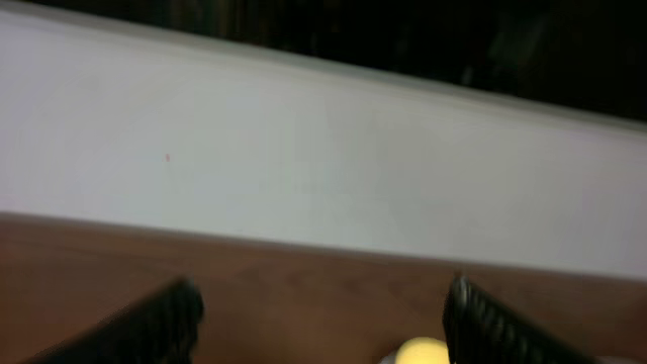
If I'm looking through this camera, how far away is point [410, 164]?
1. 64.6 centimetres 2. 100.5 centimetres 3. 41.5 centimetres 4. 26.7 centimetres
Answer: 1
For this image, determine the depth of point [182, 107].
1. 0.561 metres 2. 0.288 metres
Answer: 1
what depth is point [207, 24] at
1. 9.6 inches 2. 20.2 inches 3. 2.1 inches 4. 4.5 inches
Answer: 2
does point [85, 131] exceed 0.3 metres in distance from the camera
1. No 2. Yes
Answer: 2
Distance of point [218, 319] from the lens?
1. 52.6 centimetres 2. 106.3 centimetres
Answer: 1
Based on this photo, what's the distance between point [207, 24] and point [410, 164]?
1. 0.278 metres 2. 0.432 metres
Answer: 2
